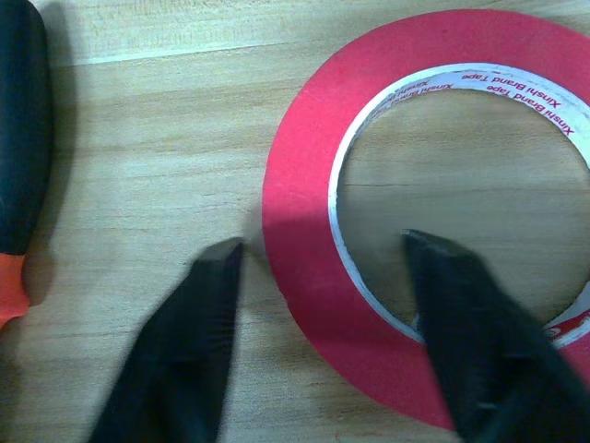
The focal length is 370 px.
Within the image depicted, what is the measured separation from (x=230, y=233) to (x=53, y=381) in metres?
0.069

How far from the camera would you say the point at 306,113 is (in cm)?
10.3

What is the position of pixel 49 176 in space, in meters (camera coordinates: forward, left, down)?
(0.115, 0.078, -0.014)

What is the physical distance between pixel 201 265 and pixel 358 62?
7.3 centimetres

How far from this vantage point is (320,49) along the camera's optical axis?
0.381 feet

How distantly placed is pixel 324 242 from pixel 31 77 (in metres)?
0.104

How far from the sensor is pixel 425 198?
4.23 inches

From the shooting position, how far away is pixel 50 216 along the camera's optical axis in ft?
0.376

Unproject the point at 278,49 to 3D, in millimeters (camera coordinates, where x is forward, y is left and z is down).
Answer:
(117, 4, -56)

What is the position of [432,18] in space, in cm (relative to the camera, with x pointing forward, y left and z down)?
(10.3, -4.1, -5.8)

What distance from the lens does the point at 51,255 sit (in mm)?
113

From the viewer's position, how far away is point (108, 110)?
120 millimetres

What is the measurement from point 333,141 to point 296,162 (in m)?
0.012

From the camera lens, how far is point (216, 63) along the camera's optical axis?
119 millimetres

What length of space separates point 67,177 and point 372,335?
0.106 meters

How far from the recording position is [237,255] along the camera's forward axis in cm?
9.7

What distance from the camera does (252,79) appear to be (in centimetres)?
11.7

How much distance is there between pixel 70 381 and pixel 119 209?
5.3cm
